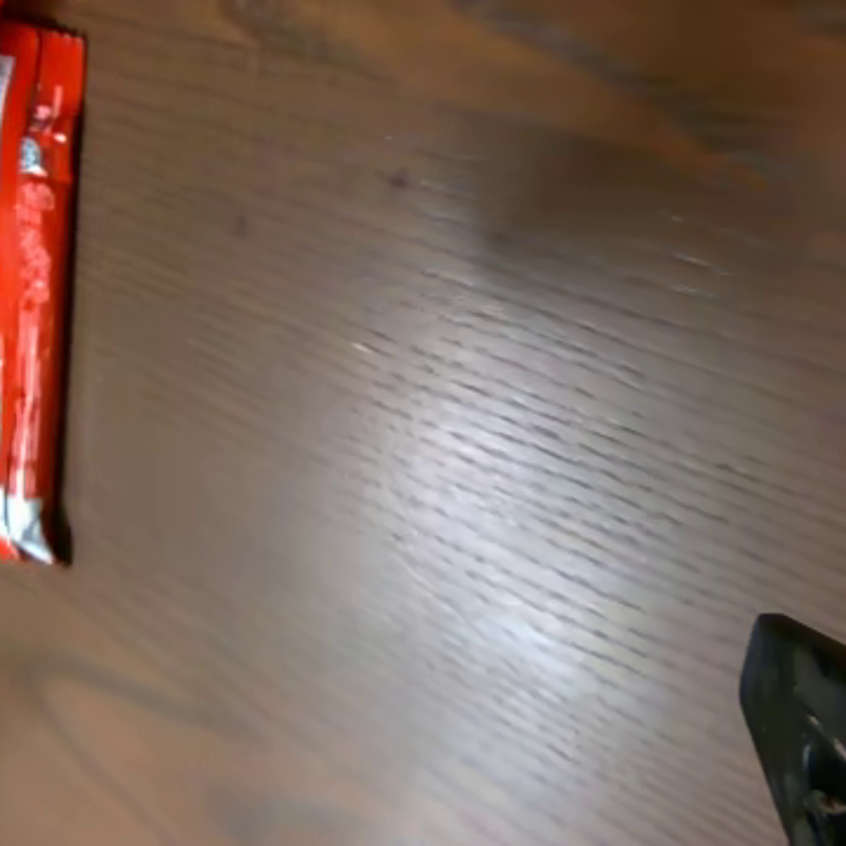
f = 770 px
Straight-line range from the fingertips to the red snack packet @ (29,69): 15.7 cm.
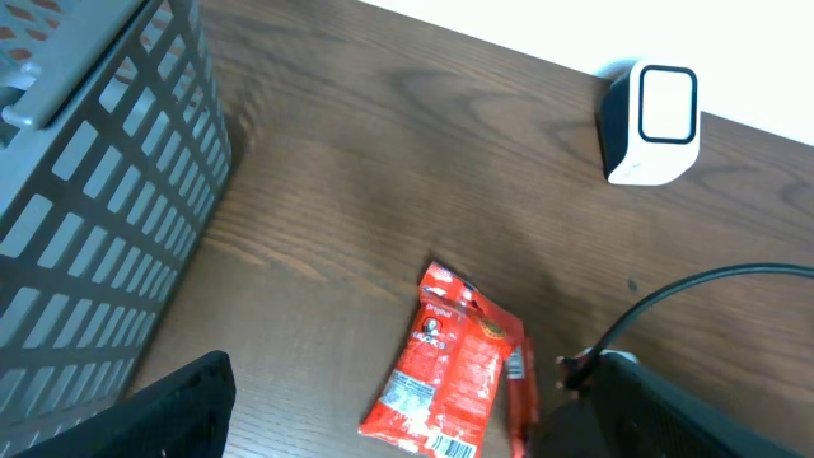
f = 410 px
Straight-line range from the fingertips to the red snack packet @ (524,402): 34.4 cm.
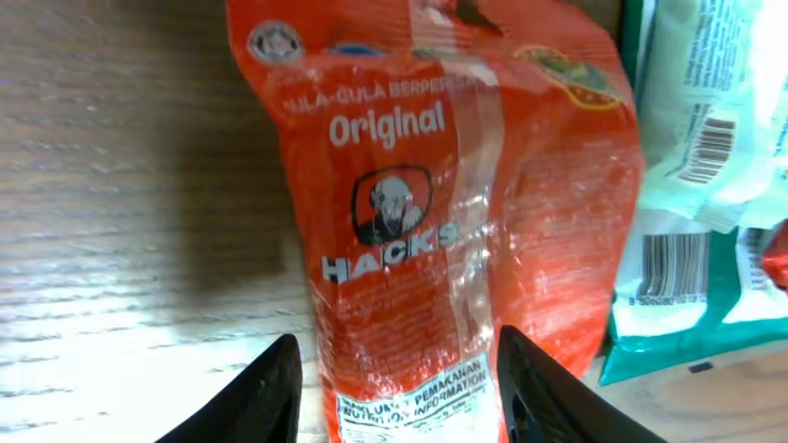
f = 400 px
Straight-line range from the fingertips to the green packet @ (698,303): 15.9 cm.
